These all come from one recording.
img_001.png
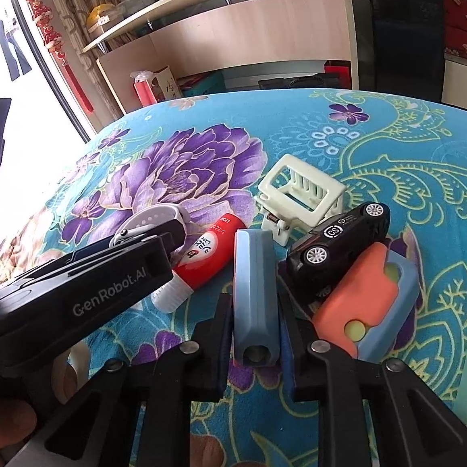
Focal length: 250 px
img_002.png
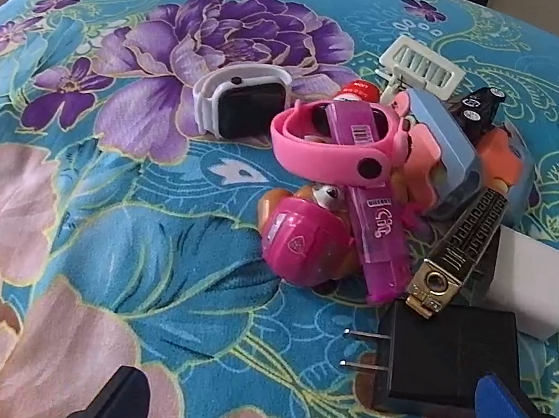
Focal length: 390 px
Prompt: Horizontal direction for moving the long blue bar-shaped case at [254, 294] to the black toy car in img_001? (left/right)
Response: Right

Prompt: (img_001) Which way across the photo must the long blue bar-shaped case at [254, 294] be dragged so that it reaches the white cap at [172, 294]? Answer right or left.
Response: Left

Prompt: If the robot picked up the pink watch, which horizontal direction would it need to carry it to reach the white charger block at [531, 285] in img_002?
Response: Right

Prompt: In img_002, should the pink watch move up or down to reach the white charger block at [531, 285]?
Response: Down

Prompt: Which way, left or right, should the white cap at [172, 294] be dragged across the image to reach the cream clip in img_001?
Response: Right

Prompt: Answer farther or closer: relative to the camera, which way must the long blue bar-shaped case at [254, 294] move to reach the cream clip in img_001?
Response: Farther

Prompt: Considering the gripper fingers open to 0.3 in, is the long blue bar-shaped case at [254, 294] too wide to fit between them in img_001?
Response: Yes

